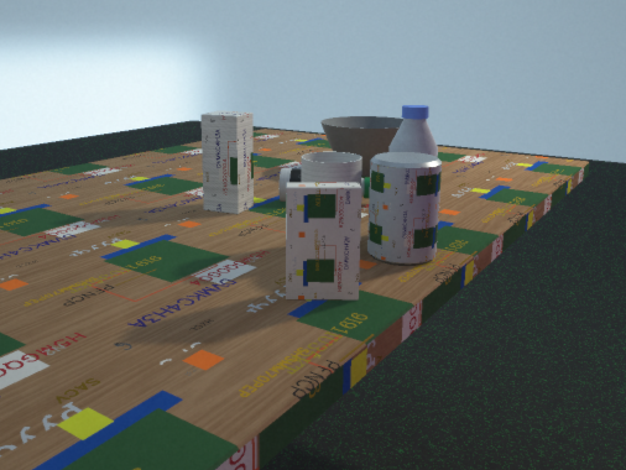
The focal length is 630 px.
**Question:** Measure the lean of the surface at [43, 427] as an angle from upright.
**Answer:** 90 degrees

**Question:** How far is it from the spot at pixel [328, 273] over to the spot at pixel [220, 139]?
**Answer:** 13.0 in

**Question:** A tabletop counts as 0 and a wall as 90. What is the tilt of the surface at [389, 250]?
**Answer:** 90 degrees

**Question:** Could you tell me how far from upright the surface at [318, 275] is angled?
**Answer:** 0 degrees

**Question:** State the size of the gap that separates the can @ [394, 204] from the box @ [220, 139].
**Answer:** 8.4 in

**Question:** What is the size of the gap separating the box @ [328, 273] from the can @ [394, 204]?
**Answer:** 3.2 in

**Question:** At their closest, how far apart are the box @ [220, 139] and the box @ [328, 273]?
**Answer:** 10.6 in

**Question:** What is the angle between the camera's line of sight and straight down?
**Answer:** 72 degrees

